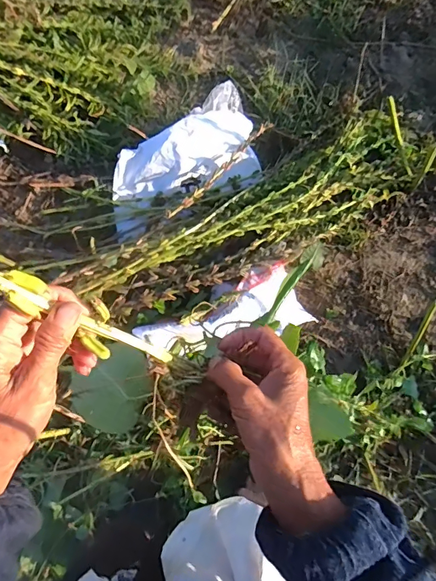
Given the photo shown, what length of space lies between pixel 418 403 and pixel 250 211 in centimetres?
70.3

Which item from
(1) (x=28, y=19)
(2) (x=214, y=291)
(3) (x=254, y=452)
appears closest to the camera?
(3) (x=254, y=452)

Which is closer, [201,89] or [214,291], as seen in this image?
[214,291]

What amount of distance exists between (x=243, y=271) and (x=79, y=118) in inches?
29.81

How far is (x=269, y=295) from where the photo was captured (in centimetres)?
116.0

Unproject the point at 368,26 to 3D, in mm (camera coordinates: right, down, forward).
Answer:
(537, -942, 1471)

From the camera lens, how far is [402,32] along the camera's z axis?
4.952ft

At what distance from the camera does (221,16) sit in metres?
1.46

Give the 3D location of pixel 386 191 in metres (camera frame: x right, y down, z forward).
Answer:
(0.528, -0.310, 1.295)

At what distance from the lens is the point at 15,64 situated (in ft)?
4.31

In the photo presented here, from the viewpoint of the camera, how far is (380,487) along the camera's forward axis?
106.7 cm

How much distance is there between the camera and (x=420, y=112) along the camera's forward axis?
136.0cm

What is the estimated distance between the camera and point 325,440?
3.670 feet

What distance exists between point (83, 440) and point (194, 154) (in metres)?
0.89

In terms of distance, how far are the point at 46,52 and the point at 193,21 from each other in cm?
53.7

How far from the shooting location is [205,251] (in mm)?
1232

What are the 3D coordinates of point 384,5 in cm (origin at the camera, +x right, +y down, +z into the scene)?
(59.8, -102.2, 148.2)

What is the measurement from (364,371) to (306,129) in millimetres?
793

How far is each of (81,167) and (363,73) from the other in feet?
3.23

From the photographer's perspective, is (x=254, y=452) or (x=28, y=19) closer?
(x=254, y=452)

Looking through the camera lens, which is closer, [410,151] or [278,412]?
[278,412]

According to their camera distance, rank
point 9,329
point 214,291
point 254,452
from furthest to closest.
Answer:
point 214,291 → point 254,452 → point 9,329

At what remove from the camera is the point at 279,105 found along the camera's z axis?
138.7 centimetres
